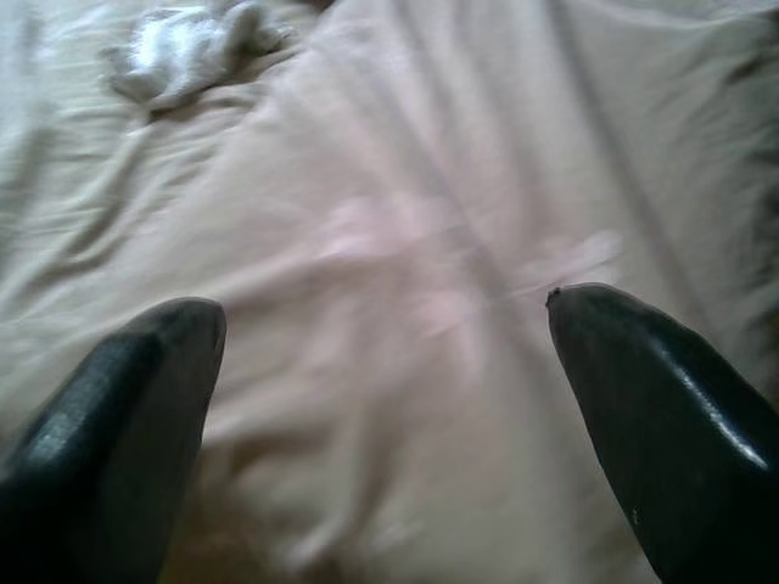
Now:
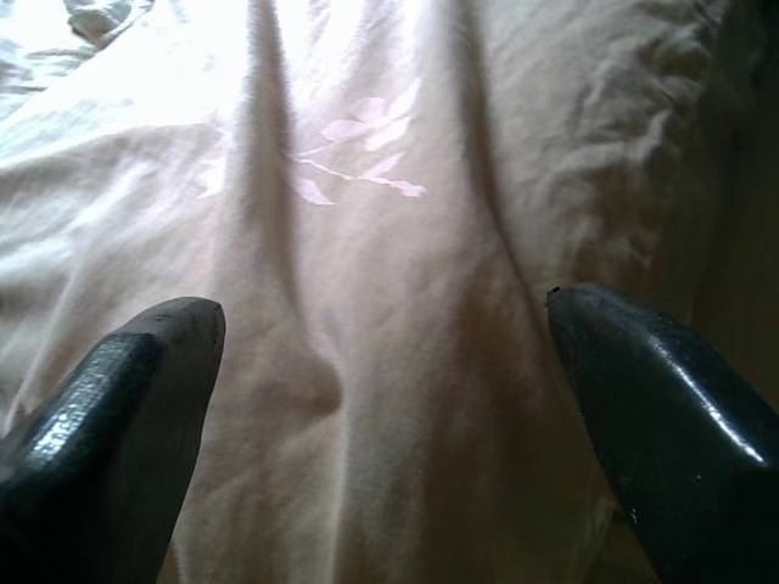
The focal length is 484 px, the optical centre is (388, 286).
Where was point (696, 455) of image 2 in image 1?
on the gripper
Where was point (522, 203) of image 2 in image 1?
[727, 345]
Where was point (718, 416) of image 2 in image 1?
on the gripper
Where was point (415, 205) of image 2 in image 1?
hidden
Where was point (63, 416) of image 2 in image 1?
on the gripper
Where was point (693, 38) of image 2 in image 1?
out of view
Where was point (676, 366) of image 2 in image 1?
on the gripper
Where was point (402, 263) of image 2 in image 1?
hidden
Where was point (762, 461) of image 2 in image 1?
on the gripper
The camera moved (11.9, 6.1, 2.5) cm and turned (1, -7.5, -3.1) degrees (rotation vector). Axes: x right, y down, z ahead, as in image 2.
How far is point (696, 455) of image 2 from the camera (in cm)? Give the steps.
In image 1: it moves with the camera, so can't triangulate
Estimated depth ≈ 6.1 cm
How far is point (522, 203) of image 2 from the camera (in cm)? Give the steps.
In image 1: (727, 345)
Lens distortion: small
Without the rotation = (727, 345) rotated by (-1, 7.5, 3.1) degrees = (828, 383)
Disparity in x = 828 - 522 = 306 px
Pixels from centre = 828 - 388 = 440 px
Depth = (focal length · move right - pixels from centre · move ahead) / disparity = (484 · 11.9 - 440 · 2.5) / 306 = (5759.6 - 1100) / 306 = 4659.6 / 306 = 15.2 cm
